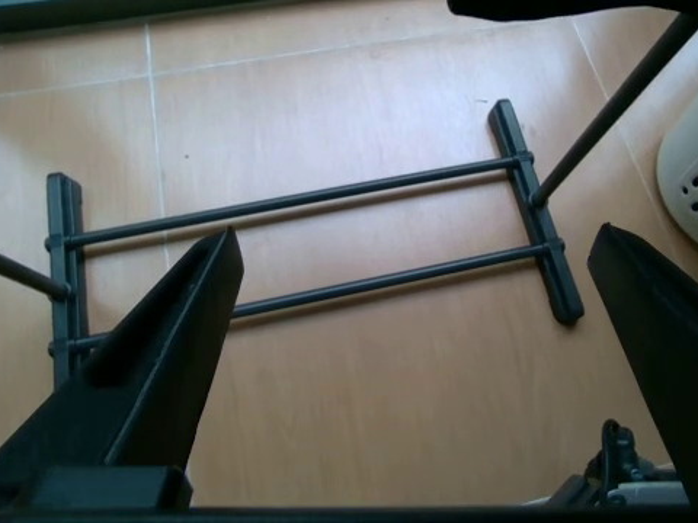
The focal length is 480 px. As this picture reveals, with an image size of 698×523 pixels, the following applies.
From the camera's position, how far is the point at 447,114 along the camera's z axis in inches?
33.81

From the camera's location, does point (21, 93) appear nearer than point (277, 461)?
No

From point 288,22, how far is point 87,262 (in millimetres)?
562

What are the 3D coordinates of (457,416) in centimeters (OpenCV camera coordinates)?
(16.2, 23.2, 70.1)

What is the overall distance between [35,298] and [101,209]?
16.6 centimetres

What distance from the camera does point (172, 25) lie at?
2.988 ft

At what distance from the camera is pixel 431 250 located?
77.9cm

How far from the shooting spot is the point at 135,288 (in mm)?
761

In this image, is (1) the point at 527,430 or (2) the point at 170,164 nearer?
(1) the point at 527,430

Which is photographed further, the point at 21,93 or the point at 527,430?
the point at 21,93

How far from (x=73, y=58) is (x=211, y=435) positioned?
709mm

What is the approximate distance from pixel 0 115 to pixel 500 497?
1.019 m

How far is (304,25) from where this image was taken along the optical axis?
913mm

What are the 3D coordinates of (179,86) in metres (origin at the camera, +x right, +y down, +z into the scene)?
(-0.301, -0.314, 0.873)

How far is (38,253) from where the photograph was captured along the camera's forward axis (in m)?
0.781

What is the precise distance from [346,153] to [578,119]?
1.436 ft

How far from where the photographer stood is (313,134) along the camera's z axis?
0.845 metres

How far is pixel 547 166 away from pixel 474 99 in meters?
0.184

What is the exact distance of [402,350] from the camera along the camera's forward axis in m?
0.730

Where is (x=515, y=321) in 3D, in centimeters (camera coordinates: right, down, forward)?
(26.7, 9.6, 74.3)

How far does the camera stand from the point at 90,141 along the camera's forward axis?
839 millimetres
